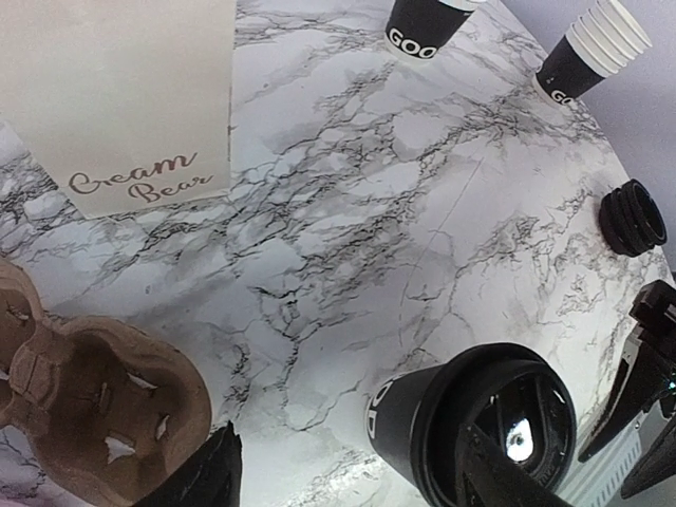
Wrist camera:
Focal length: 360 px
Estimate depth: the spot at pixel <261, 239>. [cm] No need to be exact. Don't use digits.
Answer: Twenty-five centimetres.
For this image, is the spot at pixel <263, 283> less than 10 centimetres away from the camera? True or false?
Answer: False.
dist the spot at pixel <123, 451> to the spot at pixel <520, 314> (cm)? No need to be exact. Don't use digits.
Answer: Thirty-three centimetres.
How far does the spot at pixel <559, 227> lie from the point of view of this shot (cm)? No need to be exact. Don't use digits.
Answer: Thirty-four centimetres.
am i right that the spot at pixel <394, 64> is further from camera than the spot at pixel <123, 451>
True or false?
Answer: True.
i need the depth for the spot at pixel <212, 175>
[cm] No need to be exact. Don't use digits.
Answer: Twenty-two centimetres.
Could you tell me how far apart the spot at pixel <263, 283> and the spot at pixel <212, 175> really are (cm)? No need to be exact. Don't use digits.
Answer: Eight centimetres.
